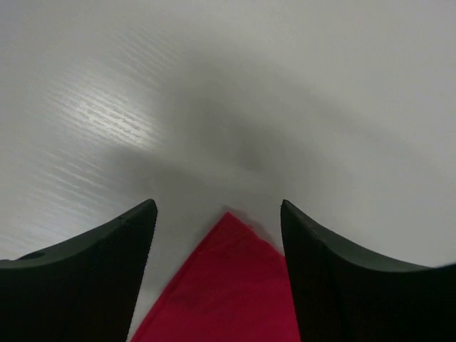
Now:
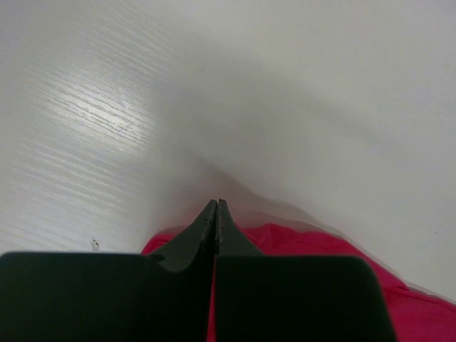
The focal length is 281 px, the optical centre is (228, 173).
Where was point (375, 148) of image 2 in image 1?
[400, 202]
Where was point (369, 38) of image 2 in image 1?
[400, 90]
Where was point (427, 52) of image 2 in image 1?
out of view
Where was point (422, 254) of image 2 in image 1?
hidden
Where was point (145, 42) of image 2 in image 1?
[167, 92]
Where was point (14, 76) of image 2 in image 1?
[30, 125]
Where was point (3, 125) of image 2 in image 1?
[16, 175]
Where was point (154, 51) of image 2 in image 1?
[176, 101]
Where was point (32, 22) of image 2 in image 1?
[52, 71]
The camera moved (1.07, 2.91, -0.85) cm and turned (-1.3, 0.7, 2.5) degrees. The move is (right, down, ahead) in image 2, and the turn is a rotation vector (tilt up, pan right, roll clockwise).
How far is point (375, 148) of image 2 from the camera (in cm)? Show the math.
In image 1: (400, 202)
Lens distortion: small
Corrected for the turn = (400, 202) rotated by (1.3, -0.7, -2.5) degrees = (396, 188)
Shift in y = 188 - 148 = 40 px
Pixels from centre = 188 - 173 = 15 px
Depth = (focal length * move down - pixels from centre * move ahead) / shift = (281 * 2.91 - 15 * (-0.85)) / 40 = (817.71 - (-12.75)) / 40 = 830.46 / 40 = 20.8 cm
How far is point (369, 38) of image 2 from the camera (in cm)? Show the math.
In image 1: (400, 90)
Lens distortion: small
Corrected for the turn = (400, 90) rotated by (1.3, -0.7, -2.5) degrees = (393, 76)
Shift in y = 76 - 38 = 38 px
Pixels from centre = 76 - 173 = -97 px
Depth = (focal length * move down - pixels from centre * move ahead) / shift = (281 * 2.91 - (-97) * (-0.85)) / 38 = (817.71 - 82.45) / 38 = 735.26 / 38 = 19.3 cm
